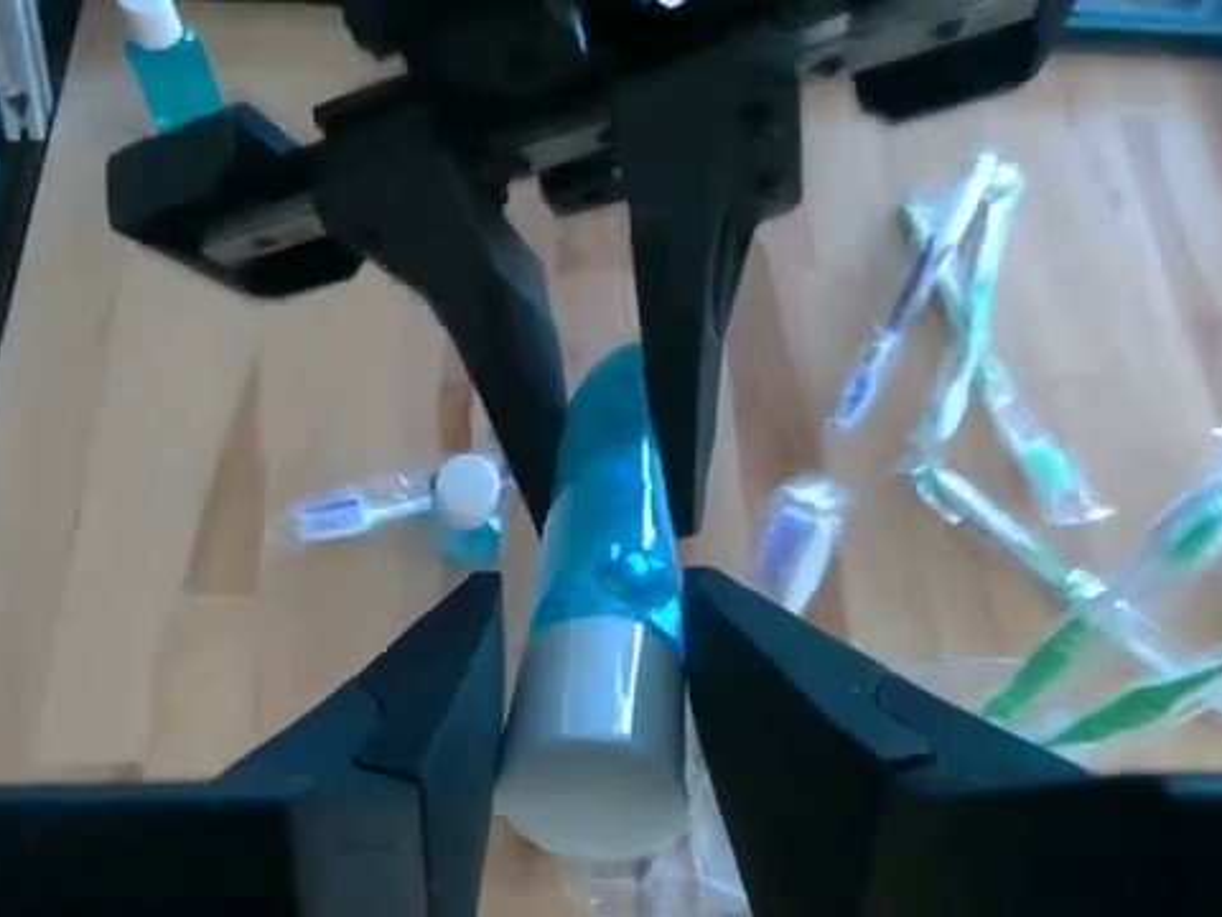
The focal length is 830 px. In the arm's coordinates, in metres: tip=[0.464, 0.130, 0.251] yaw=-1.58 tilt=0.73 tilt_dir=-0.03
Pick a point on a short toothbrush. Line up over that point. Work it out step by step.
Short toothbrush: pixel (375, 513)
Where the gripper would land: (606, 597)
Gap right in the picture ≈ -0.074 m
Gap up in the picture ≈ 0.089 m
Picture right, in the arm's axes = (cos(yaw), sin(yaw)) = (cos(-1.58), sin(-1.58)) = (-0.009, -1.000)
Picture up, in the arm's axes = (-sin(yaw), cos(yaw)) = (1.000, -0.009)
Move = gap right × picture right + gap up × picture up = -0.074 × (-0.009, -1.000) + 0.089 × (1.000, -0.009) = (0.090, 0.073) m
New position = tip + move = (0.464, 0.130) + (0.090, 0.073) = (0.554, 0.203) m
Distance to move = √(0.090² + 0.073²) = 0.116 m
Lined up before the move (within 0.02 m)? 0.116 ≥ 0.02, so no
